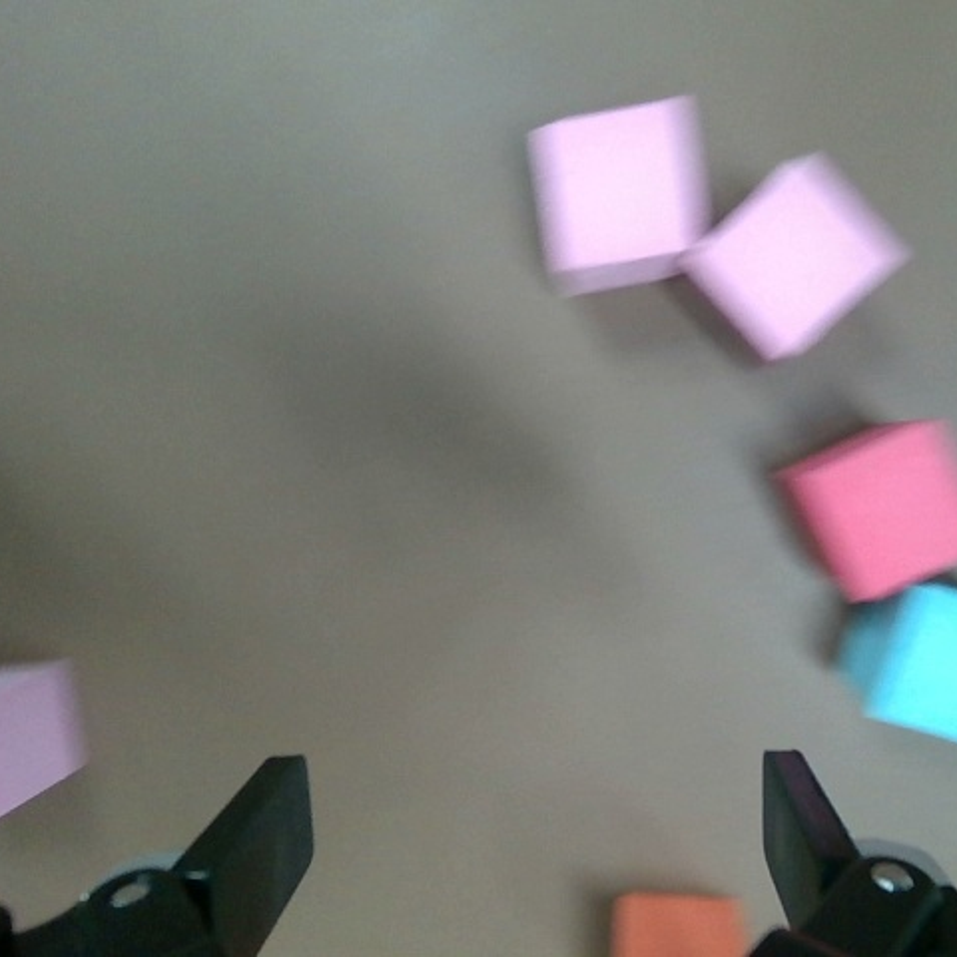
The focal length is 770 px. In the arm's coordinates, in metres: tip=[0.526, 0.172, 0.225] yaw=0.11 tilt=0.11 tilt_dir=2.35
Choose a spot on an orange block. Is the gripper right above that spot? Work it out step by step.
Orange block: at (678, 926)
Spot straight below the gripper: (593, 584)
Offset right in the picture ≈ 0.041 m
Offset up in the picture ≈ -0.164 m
Picture right, in the arm's axes = (cos(yaw), sin(yaw)) = (cos(0.11), sin(0.11)) = (0.994, 0.110)
Picture up, in the arm's axes = (-sin(yaw), cos(yaw)) = (-0.110, 0.994)
Move = offset right × picture right + offset up × picture up = 0.041 × (0.994, 0.110) + (-0.164) × (-0.110, 0.994) = (0.059, -0.159) m
Target = tip + move = (0.526, 0.172) + (0.059, -0.159) = (0.585, 0.013) m
Distance to move = √(0.059² + (-0.159)²) = 0.170 m
Lined up (within 0.02 m)? 0.170 ≥ 0.02, so no
